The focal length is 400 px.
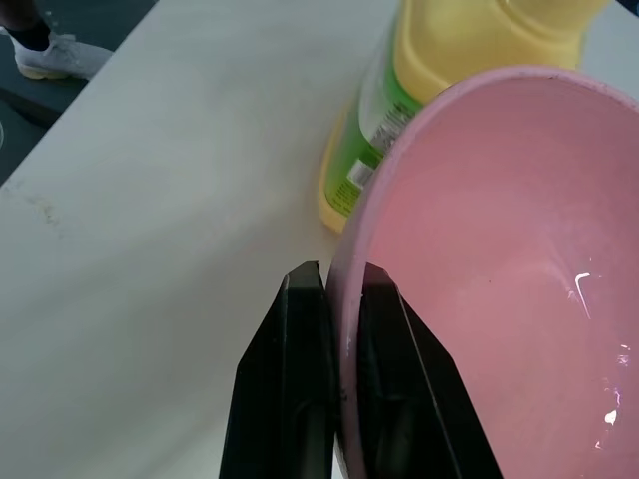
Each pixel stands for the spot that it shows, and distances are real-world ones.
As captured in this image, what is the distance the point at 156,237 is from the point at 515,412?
0.673 ft

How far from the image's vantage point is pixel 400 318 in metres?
0.068

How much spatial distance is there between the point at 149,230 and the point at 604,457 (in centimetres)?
24.3

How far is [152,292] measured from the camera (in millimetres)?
228

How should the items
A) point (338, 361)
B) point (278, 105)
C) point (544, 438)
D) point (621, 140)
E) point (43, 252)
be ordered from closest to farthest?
point (338, 361), point (621, 140), point (544, 438), point (43, 252), point (278, 105)

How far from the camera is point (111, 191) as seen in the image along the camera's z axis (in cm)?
24.1

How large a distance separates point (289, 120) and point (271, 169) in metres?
0.044

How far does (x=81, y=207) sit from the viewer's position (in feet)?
0.766

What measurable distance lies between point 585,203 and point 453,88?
0.090m

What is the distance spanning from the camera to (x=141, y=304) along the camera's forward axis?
22.4 cm

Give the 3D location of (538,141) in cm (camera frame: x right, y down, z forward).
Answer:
(6.6, -2.9, 11.5)

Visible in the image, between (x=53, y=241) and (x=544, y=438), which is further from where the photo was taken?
(x=53, y=241)

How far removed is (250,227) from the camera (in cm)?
25.6

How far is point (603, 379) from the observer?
145mm

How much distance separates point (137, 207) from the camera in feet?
0.795

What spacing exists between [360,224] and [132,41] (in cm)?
28.9

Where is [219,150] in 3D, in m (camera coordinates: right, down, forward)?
(-0.065, -0.061, 0.269)

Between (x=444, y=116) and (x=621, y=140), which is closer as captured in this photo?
(x=444, y=116)

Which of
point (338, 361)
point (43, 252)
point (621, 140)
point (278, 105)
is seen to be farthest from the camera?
point (278, 105)

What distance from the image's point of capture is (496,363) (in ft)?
0.445

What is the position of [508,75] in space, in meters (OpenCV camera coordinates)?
(0.042, -0.035, 0.084)

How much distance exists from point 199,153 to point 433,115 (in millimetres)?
215

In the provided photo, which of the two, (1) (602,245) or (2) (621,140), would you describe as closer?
(2) (621,140)
